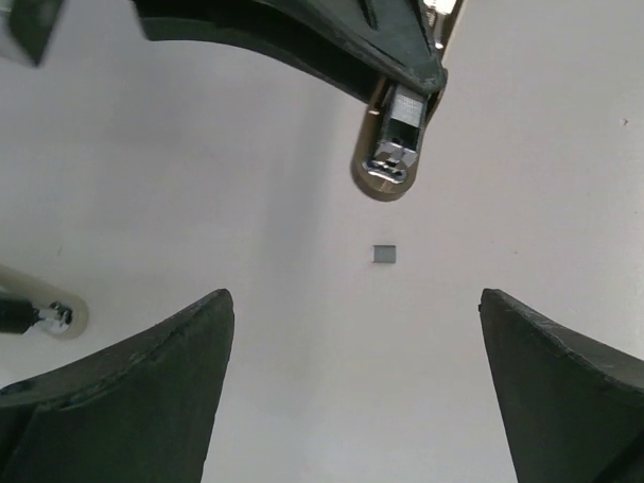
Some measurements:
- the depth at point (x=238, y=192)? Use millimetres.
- ~385 mm.
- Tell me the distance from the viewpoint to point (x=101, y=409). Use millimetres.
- ~77 mm.
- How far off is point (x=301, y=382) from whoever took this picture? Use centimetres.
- ~34.4 cm.
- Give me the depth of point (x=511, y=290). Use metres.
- ~0.307 m.
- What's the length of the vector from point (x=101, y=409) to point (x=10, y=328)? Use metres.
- ~0.350 m.
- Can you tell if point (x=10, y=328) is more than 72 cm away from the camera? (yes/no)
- No.
